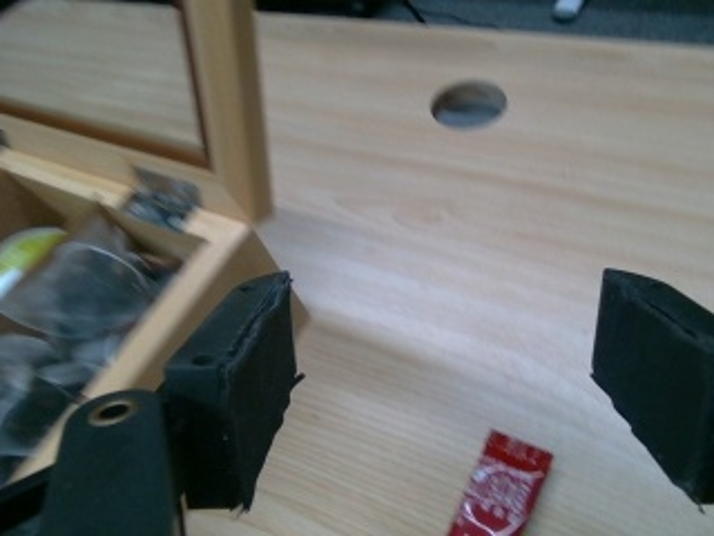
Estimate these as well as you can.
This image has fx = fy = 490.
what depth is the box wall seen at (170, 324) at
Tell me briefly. Close to 0.175 m.
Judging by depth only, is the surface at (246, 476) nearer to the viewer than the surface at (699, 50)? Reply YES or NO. YES
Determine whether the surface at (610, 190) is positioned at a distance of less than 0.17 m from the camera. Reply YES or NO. NO
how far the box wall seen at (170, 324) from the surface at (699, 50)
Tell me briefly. Roughly 0.351 m in a straight line.
